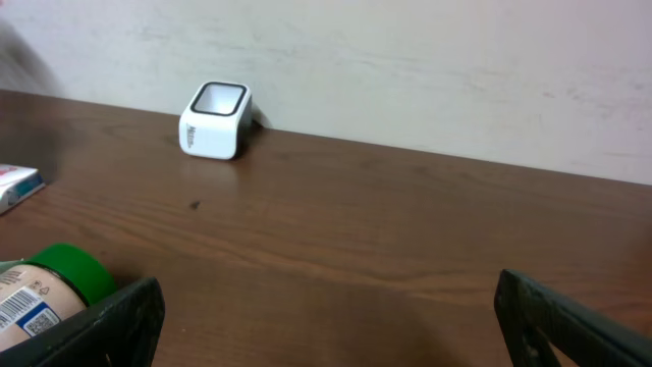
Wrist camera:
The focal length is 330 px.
Camera-to-pixel (x=443, y=39) range? Reply in plain English.
It's 51.8 cm away.
Please tell me whether pixel (x=38, y=189) or pixel (x=82, y=104) is farther from the camera. Reply in plain English.
Pixel (x=82, y=104), I'd say.
Estimate how far from the lens pixel (x=180, y=181) is. Reply in plain English.
It's 44.3 cm away.
I want to know how far pixel (x=451, y=112) is from pixel (x=232, y=191). Reply in plain English.
~39.0 cm
What distance is there between pixel (x=443, y=39) and pixel (x=38, y=189)? Reply in plain English.
59.4 cm
Pixel (x=191, y=64) and pixel (x=82, y=104): distance? Reply in plain English.
Approximately 24.8 cm.
Of the two, pixel (x=232, y=191) and pixel (x=451, y=112), which one is farther back? Reply in plain English.
Pixel (x=451, y=112) lies farther out.
Tell me the distance from the viewpoint to pixel (x=191, y=64). Reply in plain English.
It's 60.1 cm away.
